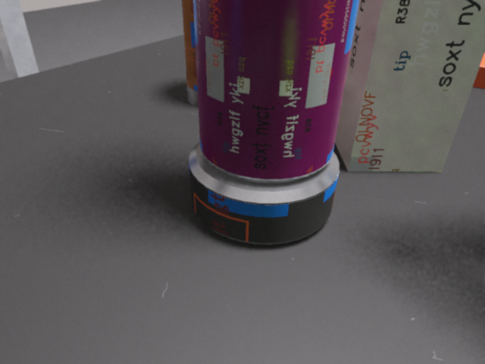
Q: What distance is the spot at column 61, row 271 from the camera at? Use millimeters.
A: I'd say 193 millimetres.
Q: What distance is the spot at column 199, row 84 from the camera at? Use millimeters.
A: I'd say 190 millimetres.
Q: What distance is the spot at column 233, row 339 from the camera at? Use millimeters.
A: I'd say 165 millimetres.
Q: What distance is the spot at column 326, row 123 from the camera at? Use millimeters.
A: I'd say 187 millimetres.
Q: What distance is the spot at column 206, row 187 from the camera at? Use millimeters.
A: I'd say 202 millimetres.
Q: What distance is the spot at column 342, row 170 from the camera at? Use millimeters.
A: I'd say 275 millimetres.
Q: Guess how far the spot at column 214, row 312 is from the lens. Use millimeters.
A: 176 millimetres, roughly.
